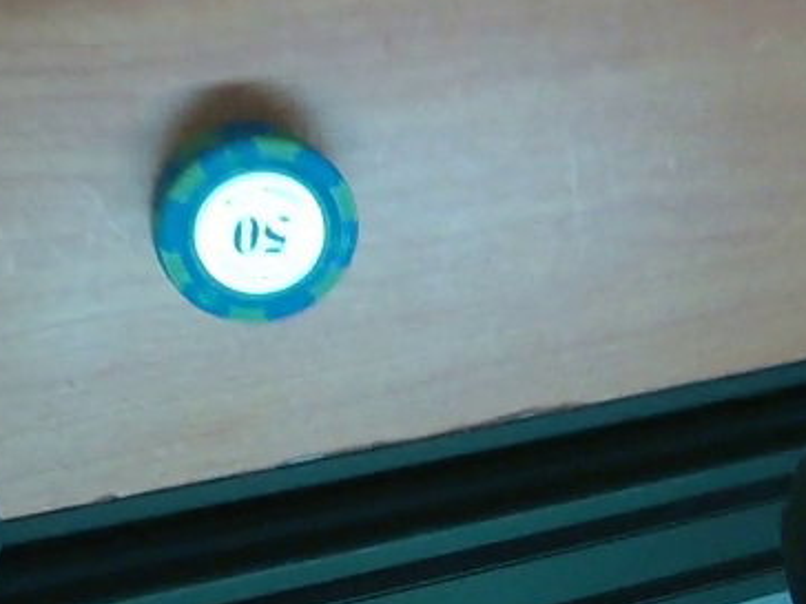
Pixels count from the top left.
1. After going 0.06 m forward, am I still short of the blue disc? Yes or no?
yes
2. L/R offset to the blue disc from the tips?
0.026 m to the left
